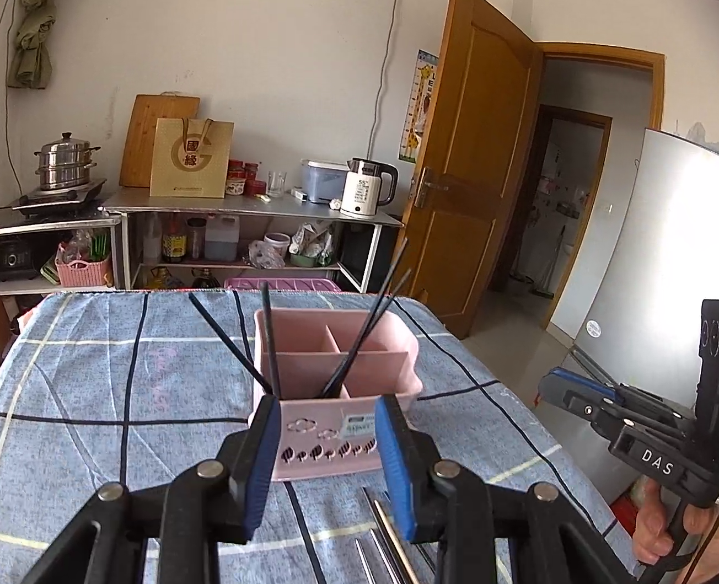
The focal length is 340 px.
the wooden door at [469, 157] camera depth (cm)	147.0
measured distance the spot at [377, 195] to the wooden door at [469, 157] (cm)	53.6
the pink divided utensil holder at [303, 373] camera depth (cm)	29.1
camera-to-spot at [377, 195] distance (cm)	133.4
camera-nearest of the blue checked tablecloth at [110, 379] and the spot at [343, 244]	blue checked tablecloth at [110, 379]
